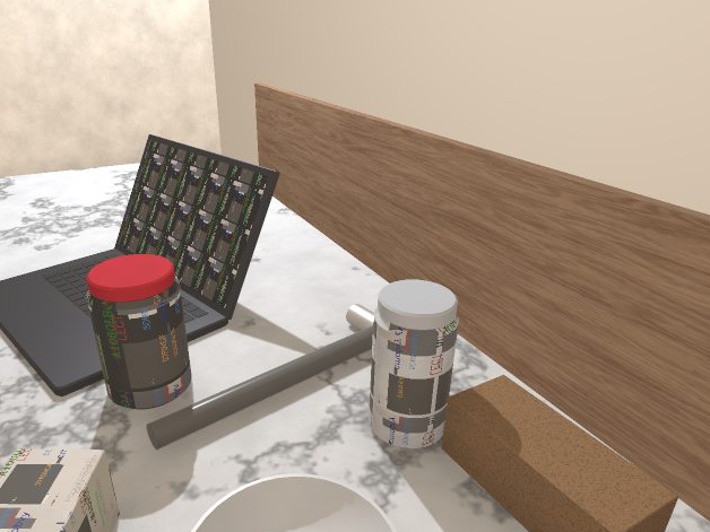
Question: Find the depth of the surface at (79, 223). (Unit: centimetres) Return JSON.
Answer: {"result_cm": 98.9}

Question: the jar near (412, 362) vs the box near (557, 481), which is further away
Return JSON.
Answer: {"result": "jar"}

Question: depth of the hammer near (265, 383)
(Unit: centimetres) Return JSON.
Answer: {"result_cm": 53.0}

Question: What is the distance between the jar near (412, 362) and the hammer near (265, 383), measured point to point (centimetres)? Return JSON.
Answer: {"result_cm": 16.7}

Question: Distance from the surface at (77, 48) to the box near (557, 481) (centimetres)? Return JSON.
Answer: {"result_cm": 134.5}

